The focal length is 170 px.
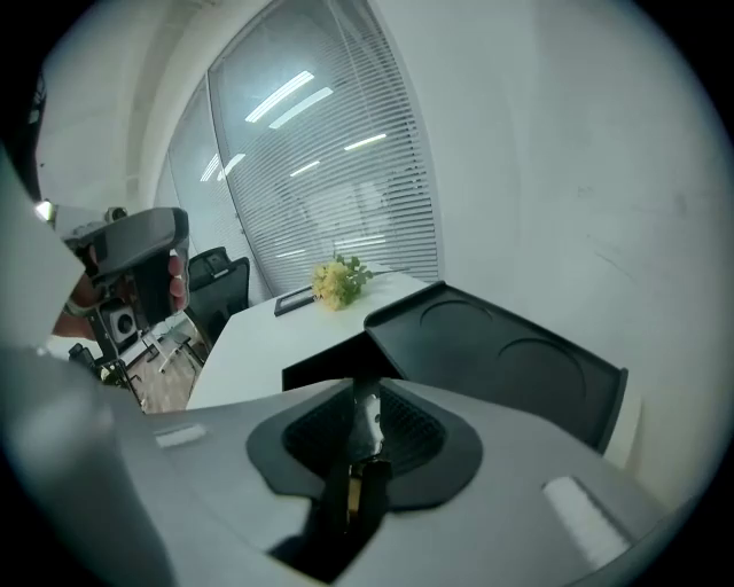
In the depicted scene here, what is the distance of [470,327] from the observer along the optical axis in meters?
0.178

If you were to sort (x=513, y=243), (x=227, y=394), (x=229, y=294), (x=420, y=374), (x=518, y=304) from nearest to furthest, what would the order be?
(x=420, y=374) → (x=227, y=394) → (x=513, y=243) → (x=518, y=304) → (x=229, y=294)

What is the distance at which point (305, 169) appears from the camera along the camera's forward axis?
2.144 ft

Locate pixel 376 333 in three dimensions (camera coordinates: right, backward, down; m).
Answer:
(0.011, -0.208, 0.052)

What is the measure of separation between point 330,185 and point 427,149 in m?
0.407

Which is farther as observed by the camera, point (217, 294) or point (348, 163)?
point (217, 294)

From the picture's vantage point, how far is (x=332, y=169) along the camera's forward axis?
0.626 meters

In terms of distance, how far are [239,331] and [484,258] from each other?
34.56 inches

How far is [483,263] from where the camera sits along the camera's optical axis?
0.590 m

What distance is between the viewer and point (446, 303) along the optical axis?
0.229m

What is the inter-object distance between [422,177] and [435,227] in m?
0.193

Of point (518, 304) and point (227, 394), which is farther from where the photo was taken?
point (518, 304)

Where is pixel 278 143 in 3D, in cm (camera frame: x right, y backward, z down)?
(-42.0, -61.4, -69.1)

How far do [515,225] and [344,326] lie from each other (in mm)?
636

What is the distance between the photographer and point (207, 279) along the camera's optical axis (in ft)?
2.375

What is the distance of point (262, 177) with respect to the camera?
0.728 meters

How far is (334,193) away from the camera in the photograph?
0.680m
